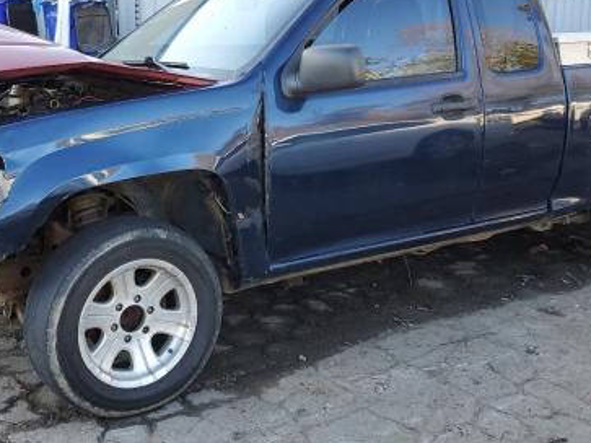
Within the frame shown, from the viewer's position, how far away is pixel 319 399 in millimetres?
3599

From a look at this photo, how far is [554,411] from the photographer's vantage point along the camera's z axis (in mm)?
3532

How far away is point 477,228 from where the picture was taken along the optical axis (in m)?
4.49

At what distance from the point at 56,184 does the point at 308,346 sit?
160cm

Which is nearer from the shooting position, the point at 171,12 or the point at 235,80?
the point at 235,80

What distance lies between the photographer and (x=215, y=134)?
3432 millimetres

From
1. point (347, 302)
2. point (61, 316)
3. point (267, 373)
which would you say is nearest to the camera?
point (61, 316)

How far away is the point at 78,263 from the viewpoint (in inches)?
124

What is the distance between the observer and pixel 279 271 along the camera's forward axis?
3.78 metres

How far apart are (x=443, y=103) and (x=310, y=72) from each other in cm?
89

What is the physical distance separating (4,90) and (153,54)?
1.12m

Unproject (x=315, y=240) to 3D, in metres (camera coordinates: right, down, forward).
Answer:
(0.09, 0.09, 3.86)

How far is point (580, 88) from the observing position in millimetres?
4752

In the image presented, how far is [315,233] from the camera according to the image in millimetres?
3835

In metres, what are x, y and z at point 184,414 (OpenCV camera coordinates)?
(-0.46, 0.80, 3.45)

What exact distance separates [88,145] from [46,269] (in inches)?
20.2

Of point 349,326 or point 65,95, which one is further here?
point 349,326

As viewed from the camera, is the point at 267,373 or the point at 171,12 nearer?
the point at 267,373

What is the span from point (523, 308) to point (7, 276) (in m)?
2.79

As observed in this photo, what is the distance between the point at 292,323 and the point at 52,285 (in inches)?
61.9

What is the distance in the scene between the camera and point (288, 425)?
3.37 meters

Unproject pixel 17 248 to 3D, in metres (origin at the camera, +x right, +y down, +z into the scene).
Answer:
(-1.06, 0.10, 3.13)

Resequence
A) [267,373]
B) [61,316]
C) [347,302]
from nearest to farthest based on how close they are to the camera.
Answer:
[61,316]
[267,373]
[347,302]
